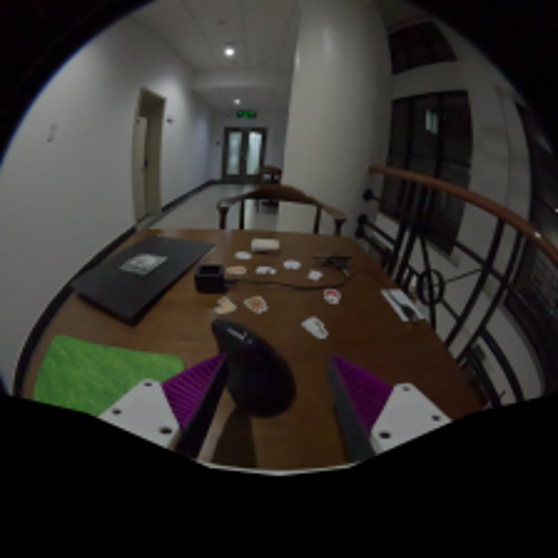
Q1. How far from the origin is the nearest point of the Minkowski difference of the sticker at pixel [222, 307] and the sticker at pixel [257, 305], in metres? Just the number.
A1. 0.014

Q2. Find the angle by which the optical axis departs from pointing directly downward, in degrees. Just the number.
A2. 59

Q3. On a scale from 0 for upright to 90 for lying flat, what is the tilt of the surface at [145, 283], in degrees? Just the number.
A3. 88

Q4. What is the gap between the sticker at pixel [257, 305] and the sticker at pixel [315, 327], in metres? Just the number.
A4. 0.060

